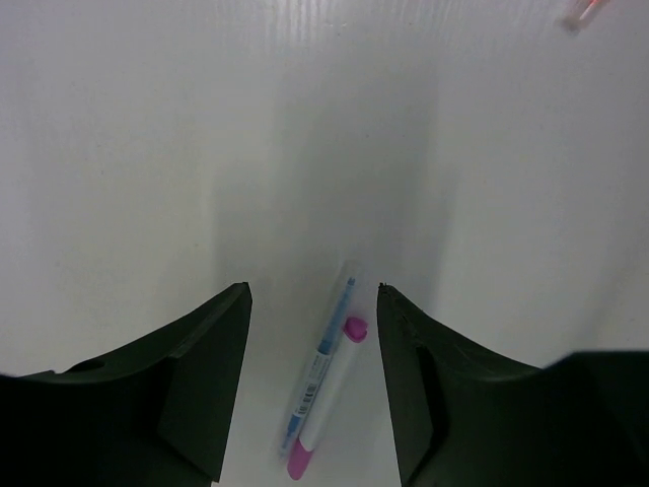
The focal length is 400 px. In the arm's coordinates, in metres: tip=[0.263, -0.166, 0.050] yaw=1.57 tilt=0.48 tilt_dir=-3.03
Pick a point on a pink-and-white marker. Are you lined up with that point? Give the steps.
Pink-and-white marker: pixel (355, 329)
Spot straight below the gripper: (319, 248)
Gap right in the image ≈ 0.018 m
Gap up in the image ≈ -0.044 m
Image right, in the arm's axes = (cos(yaw), sin(yaw)) = (cos(1.57), sin(1.57)) = (0.001, 1.000)
Image up, in the arm's axes = (-sin(yaw), cos(yaw)) = (-1.000, 0.001)
Move = gap right · image right + gap up · image up = 0.018 · (0.001, 1.000) + (-0.044) · (-1.000, 0.001) = (0.044, 0.018) m
Goal = tip + move = (0.263, -0.166) + (0.044, 0.018) = (0.307, -0.148) m
Length of the move = √(0.044² + 0.018²) = 0.048 m
Lined up (within 0.02 m)? 0.048 ≥ 0.02, so no
